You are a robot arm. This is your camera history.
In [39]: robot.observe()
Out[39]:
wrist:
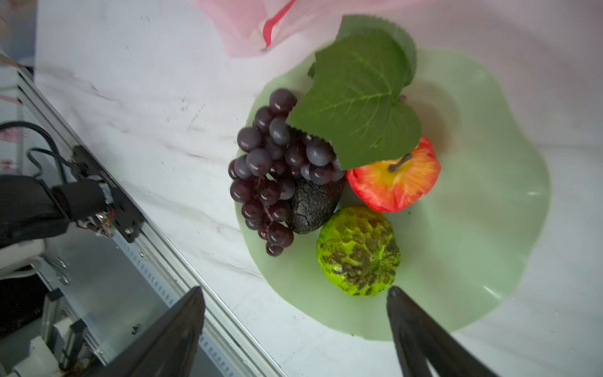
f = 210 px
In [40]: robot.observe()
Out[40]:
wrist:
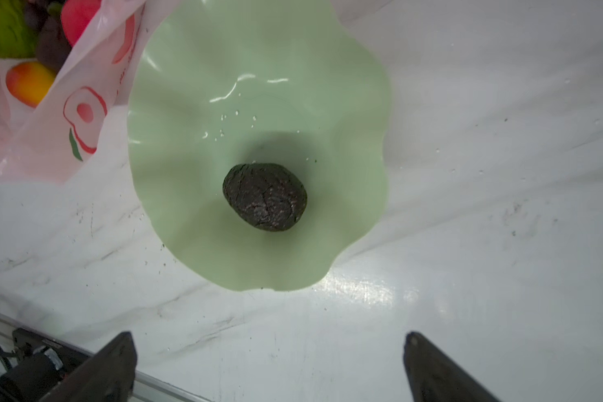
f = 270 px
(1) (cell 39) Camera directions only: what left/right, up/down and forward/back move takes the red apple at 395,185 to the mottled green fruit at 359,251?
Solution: 1.9 cm to the left; 4.9 cm down; 2.0 cm forward.
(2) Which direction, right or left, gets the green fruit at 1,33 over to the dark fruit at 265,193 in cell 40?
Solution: Right.
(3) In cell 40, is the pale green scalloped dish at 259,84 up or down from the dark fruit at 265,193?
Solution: Up.
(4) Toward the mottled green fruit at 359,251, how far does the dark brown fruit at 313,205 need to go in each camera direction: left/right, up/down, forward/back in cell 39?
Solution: 3.4 cm to the right; 3.2 cm down; 1.7 cm back.
